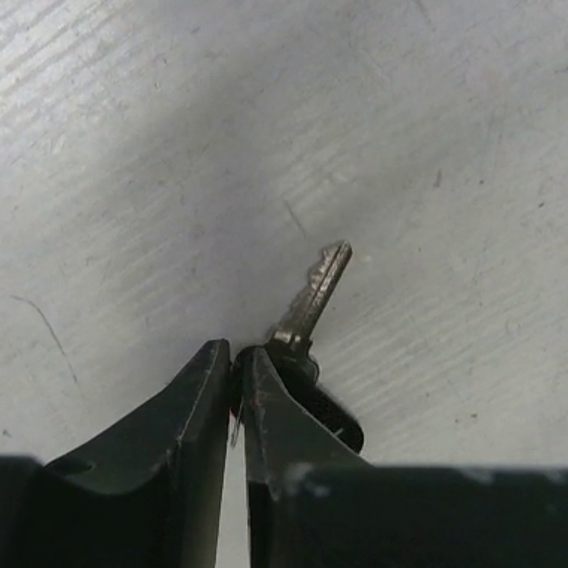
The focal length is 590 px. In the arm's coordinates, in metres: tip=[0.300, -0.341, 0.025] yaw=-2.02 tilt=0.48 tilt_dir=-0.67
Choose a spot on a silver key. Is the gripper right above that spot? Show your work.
Silver key: at (292, 331)
Where the gripper would land: (234, 351)
Offset right in the picture ≈ 0.015 m
Offset up in the picture ≈ 0.003 m
Picture right, in the arm's axes = (cos(yaw), sin(yaw)) = (cos(-2.02), sin(-2.02)) = (-0.434, -0.901)
Picture up, in the arm's axes = (-sin(yaw), cos(yaw)) = (0.901, -0.434)
Move = offset right × picture right + offset up × picture up = 0.015 × (-0.434, -0.901) + 0.003 × (0.901, -0.434) = (-0.004, -0.015) m
Target = tip + move = (0.300, -0.341) + (-0.004, -0.015) = (0.296, -0.356) m
Length of the move = √((-0.004)² + (-0.015)²) = 0.016 m
Lined up (within 0.02 m)? 0.016 < 0.02, so yes
